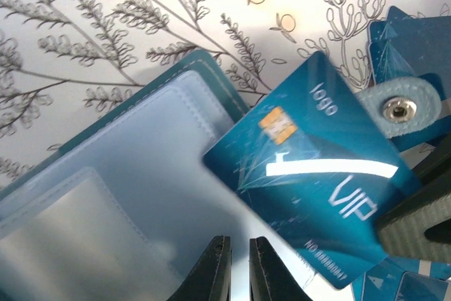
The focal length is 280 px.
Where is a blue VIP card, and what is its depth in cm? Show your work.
Position in the image: (309, 184)
Edges: (271, 226), (379, 127)
Span in the image = √((379 - 271)² + (226 - 127)²) = 147 px
Physical span ≈ 5.2 cm
Distance = focal length · physical span / span in the image = 280 · 5.2 / 147 = 9.9 cm
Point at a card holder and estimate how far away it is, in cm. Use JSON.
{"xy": [124, 158], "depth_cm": 9.3}
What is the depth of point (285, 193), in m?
0.098
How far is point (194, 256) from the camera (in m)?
0.105
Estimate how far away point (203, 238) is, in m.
0.105
